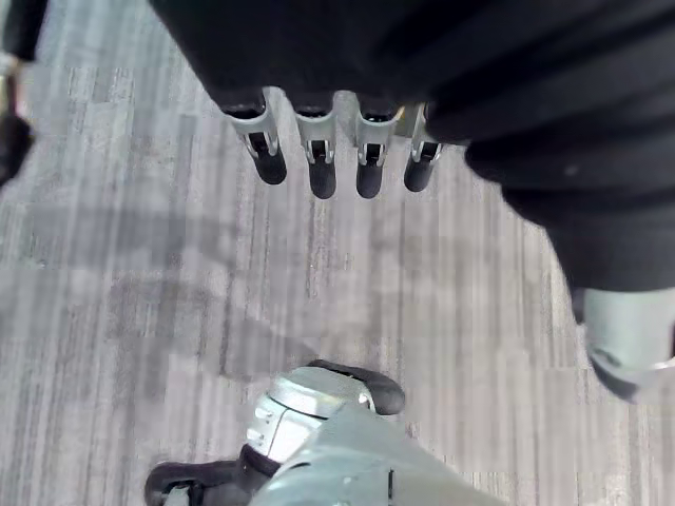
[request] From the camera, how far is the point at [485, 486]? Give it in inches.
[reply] 21.9 inches
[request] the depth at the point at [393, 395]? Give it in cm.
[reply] 53.4 centimetres
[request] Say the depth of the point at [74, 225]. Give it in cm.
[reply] 53.3 centimetres
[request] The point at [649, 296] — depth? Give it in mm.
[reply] 91 millimetres
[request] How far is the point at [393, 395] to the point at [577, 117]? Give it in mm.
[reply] 521 millimetres
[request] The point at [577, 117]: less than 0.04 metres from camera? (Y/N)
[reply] N
